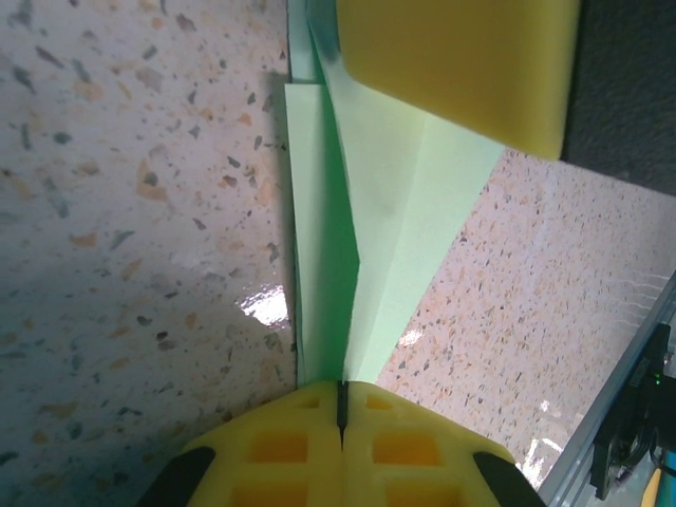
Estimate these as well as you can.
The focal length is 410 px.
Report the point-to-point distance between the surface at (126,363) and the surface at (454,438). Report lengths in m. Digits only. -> 0.053
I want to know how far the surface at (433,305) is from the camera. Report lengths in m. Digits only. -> 0.120
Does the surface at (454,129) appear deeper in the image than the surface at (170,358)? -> yes
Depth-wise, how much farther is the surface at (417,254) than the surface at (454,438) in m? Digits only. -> 0.043
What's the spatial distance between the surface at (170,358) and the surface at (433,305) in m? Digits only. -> 0.077
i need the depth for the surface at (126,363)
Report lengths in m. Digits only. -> 0.063
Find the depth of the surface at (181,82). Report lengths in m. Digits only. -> 0.061
